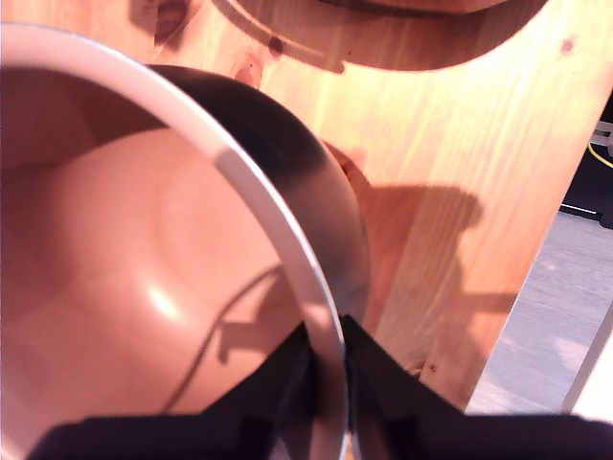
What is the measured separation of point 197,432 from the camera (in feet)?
0.185

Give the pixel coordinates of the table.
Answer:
(451, 183)

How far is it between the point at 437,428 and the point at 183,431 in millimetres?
33

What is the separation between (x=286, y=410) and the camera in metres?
0.084

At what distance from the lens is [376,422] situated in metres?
0.081

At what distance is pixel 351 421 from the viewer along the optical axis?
4.26 inches

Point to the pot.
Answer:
[144, 287]

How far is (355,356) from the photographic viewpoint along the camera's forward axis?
0.103 m

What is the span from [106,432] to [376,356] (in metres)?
0.062

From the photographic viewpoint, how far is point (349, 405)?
0.110 metres

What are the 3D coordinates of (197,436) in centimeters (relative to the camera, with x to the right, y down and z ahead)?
(-1.4, 2.7, 5.6)

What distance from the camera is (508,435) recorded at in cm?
5.3

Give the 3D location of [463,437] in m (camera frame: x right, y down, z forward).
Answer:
(0.019, 0.026, 0.053)

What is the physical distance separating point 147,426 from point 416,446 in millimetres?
35

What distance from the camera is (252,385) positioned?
0.297 ft
